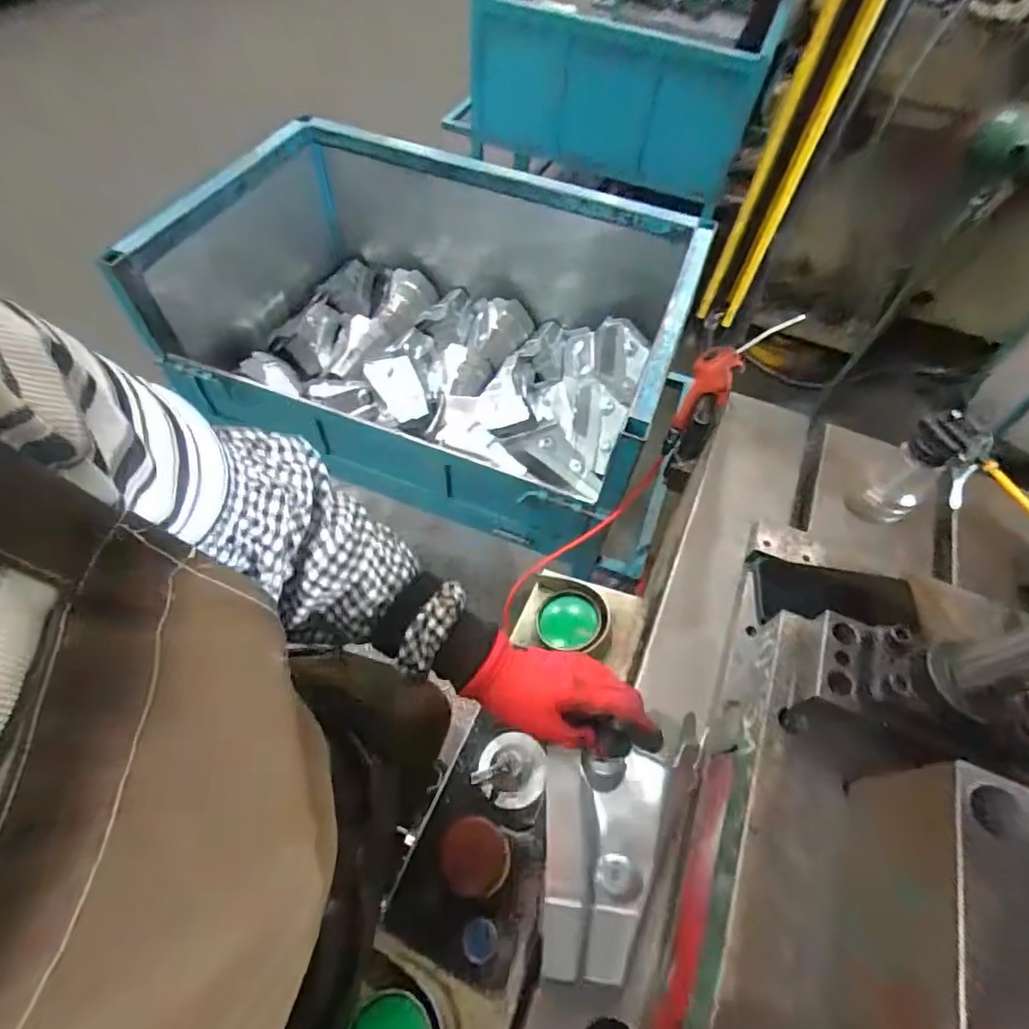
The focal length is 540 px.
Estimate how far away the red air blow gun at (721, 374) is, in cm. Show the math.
Edges: (801, 313), (665, 455)
Actual size ~ 30.2 cm
Size in pixels = sqrt((801 - 665)**2 + (455 - 313)**2) = 197 px
Distance = focal length * actual size / size in pixels = 540 * 30.2 / 197 = 82.8 cm
